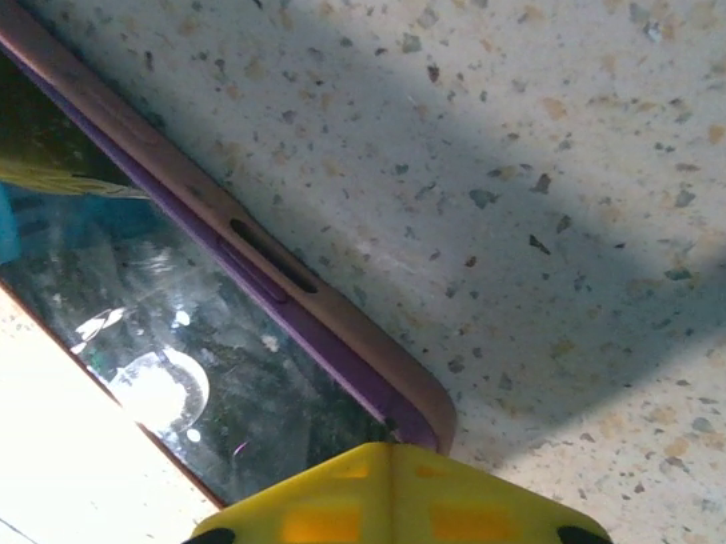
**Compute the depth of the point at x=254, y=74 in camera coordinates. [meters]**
0.096 meters.

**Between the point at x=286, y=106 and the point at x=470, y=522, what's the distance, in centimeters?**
7.5 centimeters.

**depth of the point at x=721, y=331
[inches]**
3.0 inches.

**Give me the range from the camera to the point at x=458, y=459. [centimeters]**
11.1 centimeters.

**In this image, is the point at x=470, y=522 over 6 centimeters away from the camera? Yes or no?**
Yes.

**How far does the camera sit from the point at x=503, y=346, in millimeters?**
95 millimeters.

